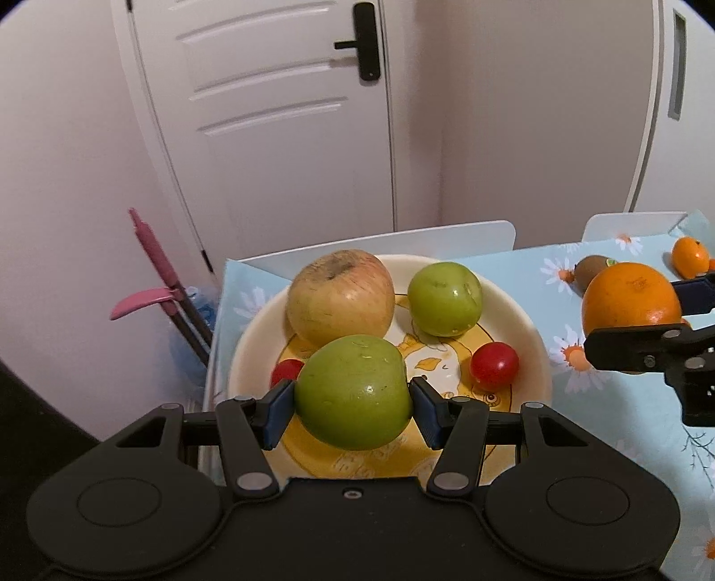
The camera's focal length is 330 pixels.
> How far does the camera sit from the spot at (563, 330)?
0.239 metres
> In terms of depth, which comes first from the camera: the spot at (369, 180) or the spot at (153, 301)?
The spot at (153, 301)
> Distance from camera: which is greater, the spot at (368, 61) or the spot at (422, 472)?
The spot at (368, 61)
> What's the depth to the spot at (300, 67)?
0.819 metres
